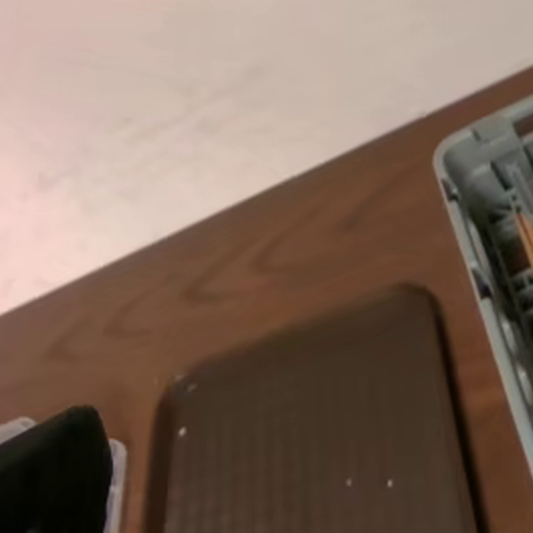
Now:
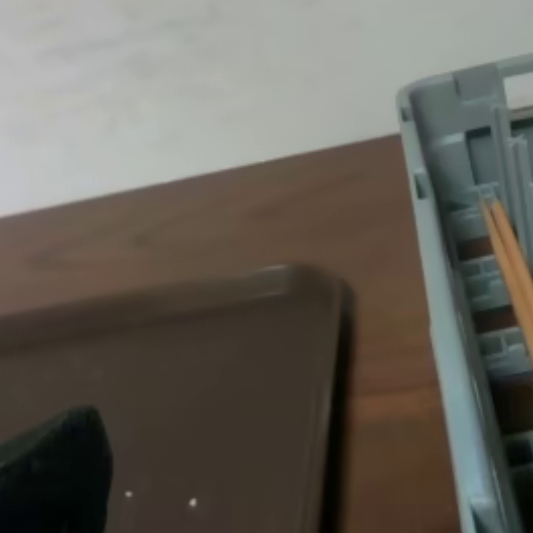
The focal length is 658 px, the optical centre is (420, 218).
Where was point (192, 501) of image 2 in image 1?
[389, 482]
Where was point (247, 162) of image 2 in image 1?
[311, 167]
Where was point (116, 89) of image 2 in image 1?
[193, 147]
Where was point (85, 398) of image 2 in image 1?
[288, 416]
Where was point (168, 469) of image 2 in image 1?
[364, 462]
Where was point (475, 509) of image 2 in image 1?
out of view
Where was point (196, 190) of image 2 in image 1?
[281, 204]
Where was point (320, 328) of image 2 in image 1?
[424, 339]
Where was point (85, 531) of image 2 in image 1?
on the gripper
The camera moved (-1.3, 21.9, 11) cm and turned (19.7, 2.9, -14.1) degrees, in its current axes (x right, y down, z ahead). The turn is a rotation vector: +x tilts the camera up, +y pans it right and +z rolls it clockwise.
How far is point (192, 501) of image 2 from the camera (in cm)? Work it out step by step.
Match in image 1: (389, 482)
Lens distortion: small
Without the rotation = (389, 482) rotated by (-19.7, -2.9, 14.1) degrees = (233, 776)
Parallax in y = 776 - 501 = 275 px
Pixels from centre = 776 - 218 = 558 px
Depth = (focal length * move down - pixels from centre * move ahead) / parallax = (658 * 21.9 - 558 * 11) / 275 = (14410.2 - 6138) / 275 = 8272.2 / 275 = 30.1 cm
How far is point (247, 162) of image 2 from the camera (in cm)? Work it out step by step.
Match in image 1: (311, 167)
Lens distortion: small
Without the rotation = (311, 167) rotated by (-19.7, -2.9, 14.1) degrees = (261, 365)
Parallax in y = 365 - 162 = 203 px
Pixels from centre = 365 - 218 = 147 px
Depth = (focal length * move down - pixels from centre * move ahead) / parallax = (658 * 21.9 - 147 * 11) / 203 = (14410.2 - 1617) / 203 = 12793.2 / 203 = 63.0 cm
